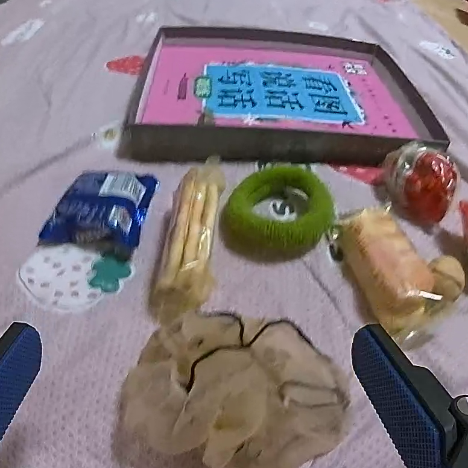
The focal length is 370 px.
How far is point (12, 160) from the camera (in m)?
0.307
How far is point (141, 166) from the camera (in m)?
0.316
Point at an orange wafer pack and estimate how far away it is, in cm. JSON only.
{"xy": [387, 273], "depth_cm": 19.9}
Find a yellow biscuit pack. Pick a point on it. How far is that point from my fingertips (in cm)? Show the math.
Where the fingertips would meet: pixel (199, 315), depth: about 13.1 cm
Yellow biscuit pack: pixel (188, 240), depth: about 21.1 cm
Forward = object depth - fingertip depth = 21.1 - 13.1 = 8.0 cm
Right of the fingertips: about -0.6 cm
Down from the fingertips: about -2.2 cm
Total distance = sqrt(forward^2 + right^2 + down^2) = sqrt(8.0^2 + (-0.6)^2 + (-2.2)^2) = 8.3 cm
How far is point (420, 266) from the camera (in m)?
0.199
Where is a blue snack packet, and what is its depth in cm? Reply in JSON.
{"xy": [101, 216], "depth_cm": 23.9}
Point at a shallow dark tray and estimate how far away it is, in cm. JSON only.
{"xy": [284, 149], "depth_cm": 31.5}
